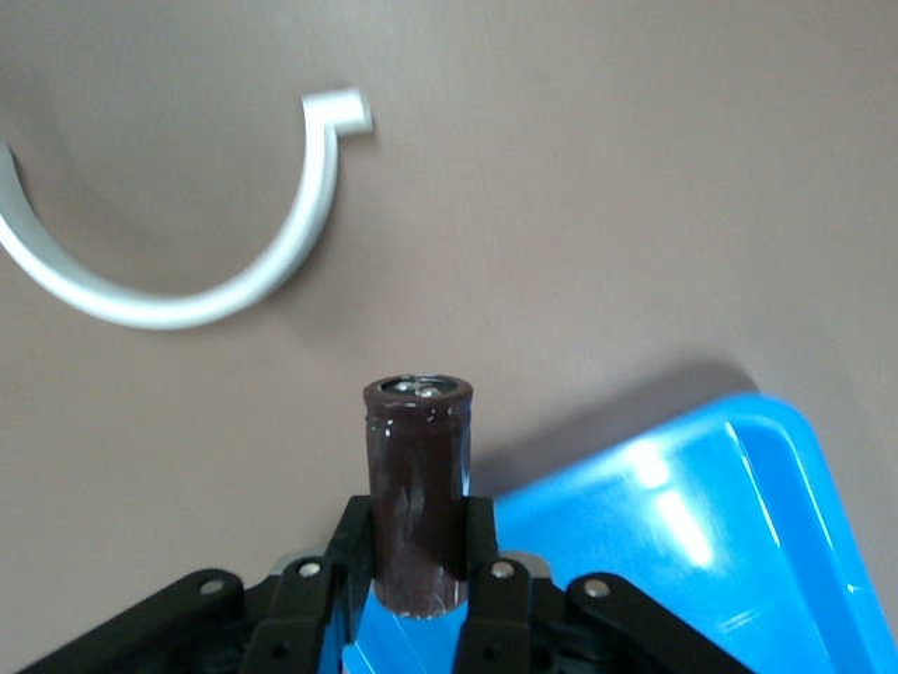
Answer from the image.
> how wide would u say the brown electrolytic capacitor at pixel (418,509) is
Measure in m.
~0.026 meters
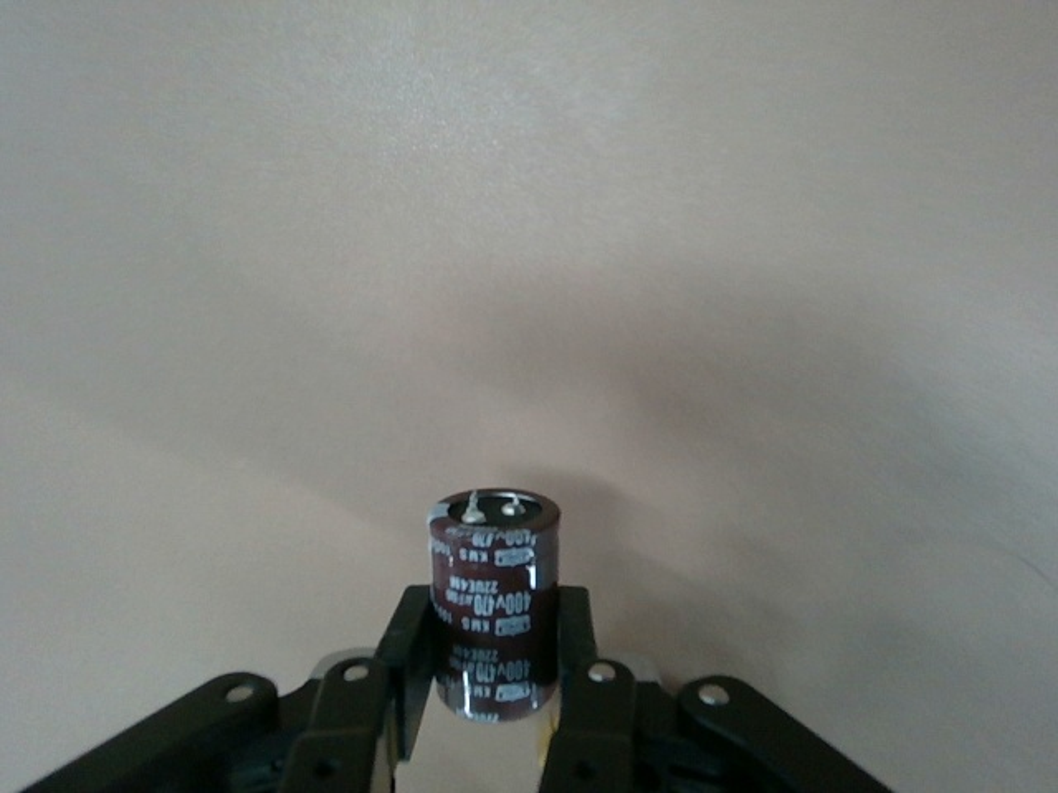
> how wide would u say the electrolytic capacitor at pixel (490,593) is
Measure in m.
~0.028 meters
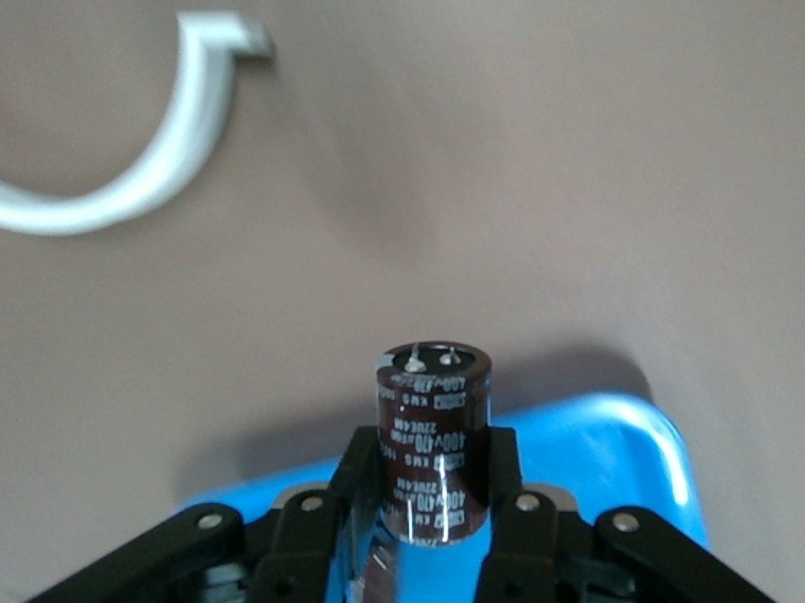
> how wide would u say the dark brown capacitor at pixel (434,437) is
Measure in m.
~0.027 meters
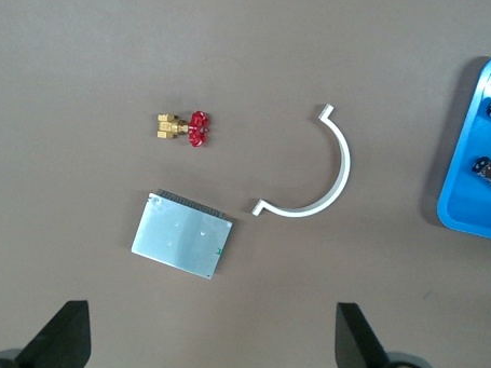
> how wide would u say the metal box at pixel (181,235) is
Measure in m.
~0.131 meters
